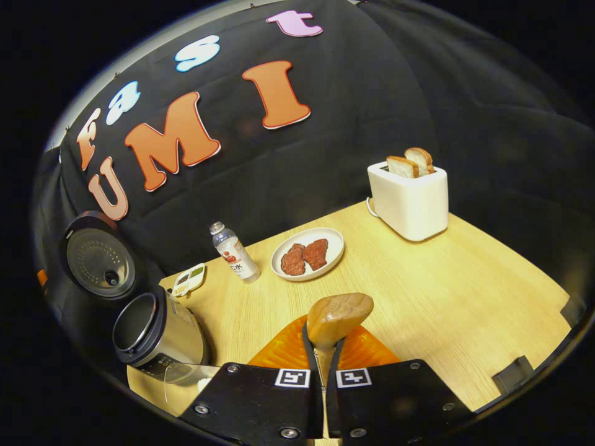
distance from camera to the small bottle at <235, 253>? It's about 18.3 inches away.
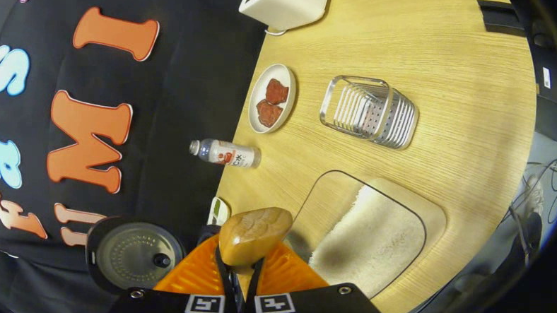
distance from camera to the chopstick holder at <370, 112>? It's about 13.0 inches away.
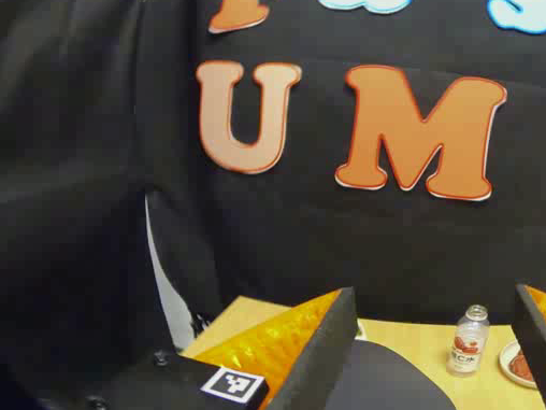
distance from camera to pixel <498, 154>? It's about 24.0 inches away.
